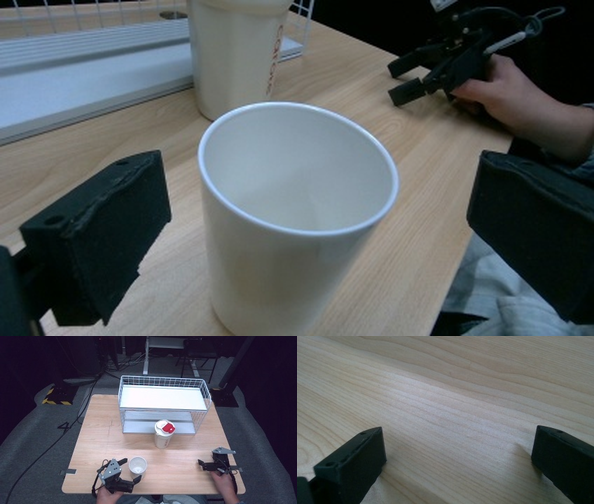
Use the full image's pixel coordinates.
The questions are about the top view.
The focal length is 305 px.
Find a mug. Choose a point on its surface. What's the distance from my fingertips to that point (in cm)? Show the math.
Where the fingertips would meet: at (324, 173), depth ≈ 11.2 cm
Mug: at (297, 216), depth ≈ 16.5 cm
Forward = object depth - fingertip depth = 16.5 - 11.2 = 5.3 cm
Right of the fingertips ≈ -1.0 cm
Down from the fingertips ≈ 2.4 cm
Total distance = √(forward² + right² + down²) = √(5.3² + (-1.0)² + 2.4²) = 5.9 cm
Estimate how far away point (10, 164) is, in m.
0.210
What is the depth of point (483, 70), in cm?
36.4
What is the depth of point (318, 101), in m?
0.361
